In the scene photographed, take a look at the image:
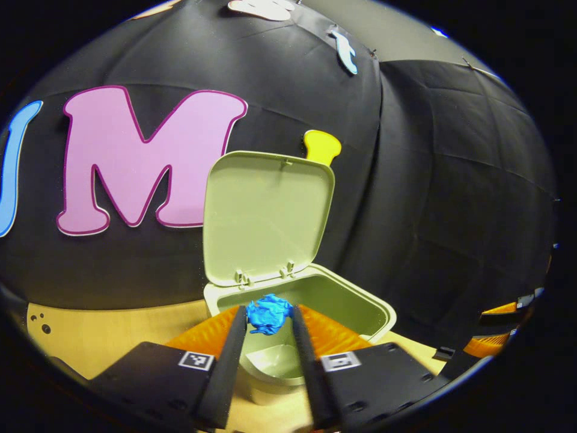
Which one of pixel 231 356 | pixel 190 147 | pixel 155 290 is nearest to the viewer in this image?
pixel 231 356

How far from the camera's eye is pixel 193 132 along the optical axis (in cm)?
28.1

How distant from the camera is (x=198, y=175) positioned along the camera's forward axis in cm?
31.9

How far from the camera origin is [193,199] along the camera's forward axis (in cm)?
33.0

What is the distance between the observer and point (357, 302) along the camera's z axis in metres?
0.250

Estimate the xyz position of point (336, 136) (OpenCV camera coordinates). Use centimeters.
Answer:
(15.6, -28.3, 54.2)

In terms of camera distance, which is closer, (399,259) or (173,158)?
(173,158)

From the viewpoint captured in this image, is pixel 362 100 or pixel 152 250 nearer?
pixel 152 250

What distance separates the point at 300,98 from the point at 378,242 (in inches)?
26.27

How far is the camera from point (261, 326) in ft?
0.379

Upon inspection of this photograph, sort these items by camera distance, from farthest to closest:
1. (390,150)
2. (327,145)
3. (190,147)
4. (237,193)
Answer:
(390,150)
(327,145)
(190,147)
(237,193)

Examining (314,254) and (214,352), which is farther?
(314,254)

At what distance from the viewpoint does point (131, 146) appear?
0.717 ft

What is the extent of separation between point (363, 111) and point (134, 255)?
872 millimetres

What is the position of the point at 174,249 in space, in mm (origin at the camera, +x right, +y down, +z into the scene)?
(-233, 76, 341)

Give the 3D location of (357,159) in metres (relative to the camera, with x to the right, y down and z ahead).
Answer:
(0.263, -0.239, 0.660)

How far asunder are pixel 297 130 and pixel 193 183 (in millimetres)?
292

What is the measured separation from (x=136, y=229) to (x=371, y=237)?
802 mm

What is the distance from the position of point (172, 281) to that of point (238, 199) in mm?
327

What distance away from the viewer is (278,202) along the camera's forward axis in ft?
0.789

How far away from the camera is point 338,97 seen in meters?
0.497

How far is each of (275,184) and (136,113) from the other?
0.279 meters

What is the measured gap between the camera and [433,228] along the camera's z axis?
61.3 centimetres
